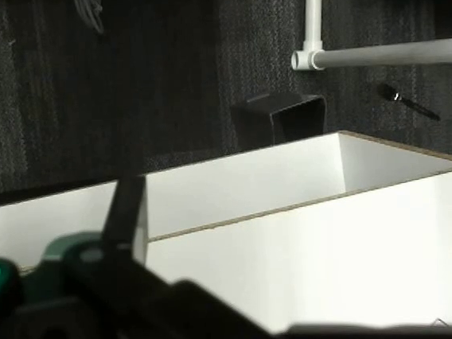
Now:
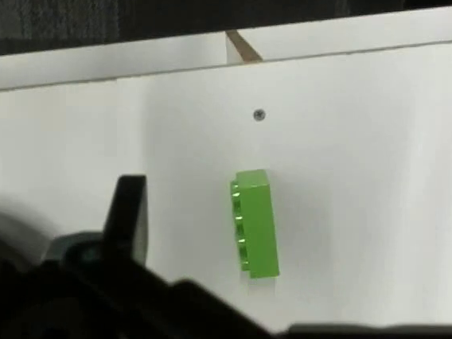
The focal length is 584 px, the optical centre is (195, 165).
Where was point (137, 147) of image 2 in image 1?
hidden
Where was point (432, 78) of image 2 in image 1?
[280, 239]
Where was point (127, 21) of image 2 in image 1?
[34, 154]
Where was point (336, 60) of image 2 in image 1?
[205, 235]
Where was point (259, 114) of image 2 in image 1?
hidden
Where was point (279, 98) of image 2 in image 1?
[165, 269]
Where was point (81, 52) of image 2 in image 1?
out of view
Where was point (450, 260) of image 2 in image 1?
out of view
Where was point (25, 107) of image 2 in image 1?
out of view
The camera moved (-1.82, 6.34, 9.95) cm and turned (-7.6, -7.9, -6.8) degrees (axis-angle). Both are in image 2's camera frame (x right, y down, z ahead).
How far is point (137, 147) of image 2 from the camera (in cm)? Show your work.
In image 1: hidden, so can't triangulate
Depth: about 38.5 cm
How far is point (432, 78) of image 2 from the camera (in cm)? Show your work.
In image 1: (280, 239)
Lens distortion: small
With the camera's turn undone = (280, 239) rotated by (7.6, 7.9, 6.8) degrees = (358, 177)
Disparity in y = 177 - 78 = 99 px
Pixels from centre = 177 - 165 = 12 px
Depth = (focal length * move down - pixels from centre * move ahead) / disparity = (584 * 6.34 - 12 * 9.95) / 99 = (3702.56 - 119.4) / 99 = 3583.16 / 99 = 36.2 cm
